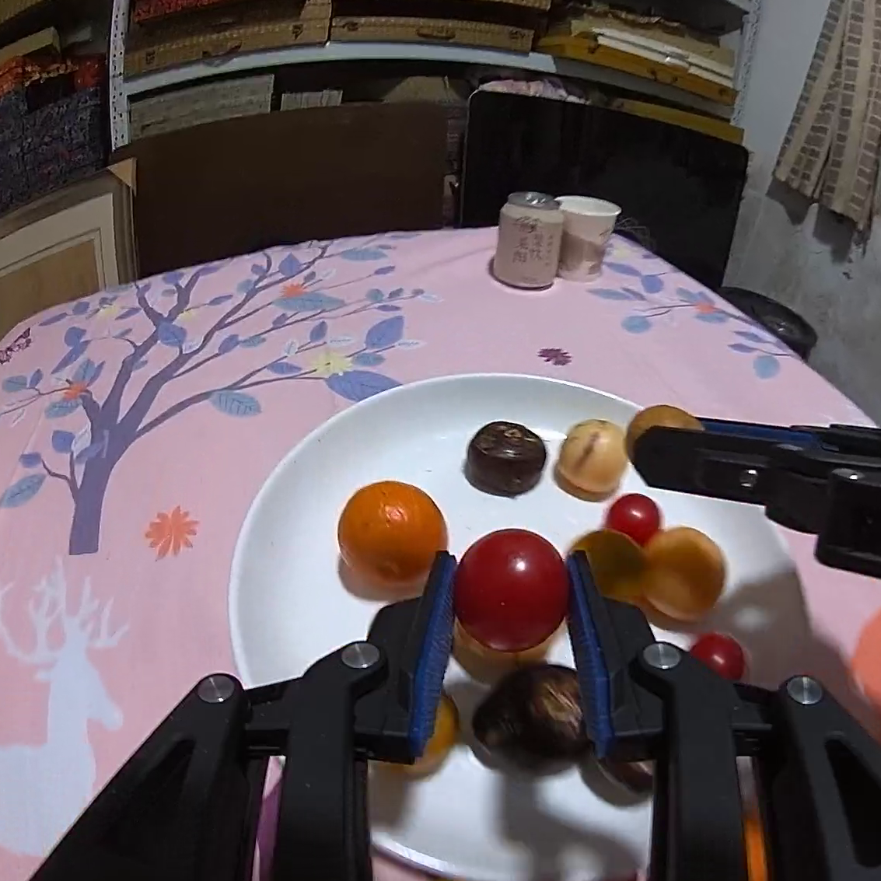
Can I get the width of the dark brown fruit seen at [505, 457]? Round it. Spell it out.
Four centimetres
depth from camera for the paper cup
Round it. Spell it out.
Forty-six centimetres
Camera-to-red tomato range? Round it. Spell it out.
Ten centimetres
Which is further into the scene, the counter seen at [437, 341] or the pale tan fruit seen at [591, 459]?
The counter
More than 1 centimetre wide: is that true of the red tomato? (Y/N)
Y
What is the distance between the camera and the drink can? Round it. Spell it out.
Forty-three centimetres
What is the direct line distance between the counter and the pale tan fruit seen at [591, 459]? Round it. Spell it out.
Nineteen centimetres
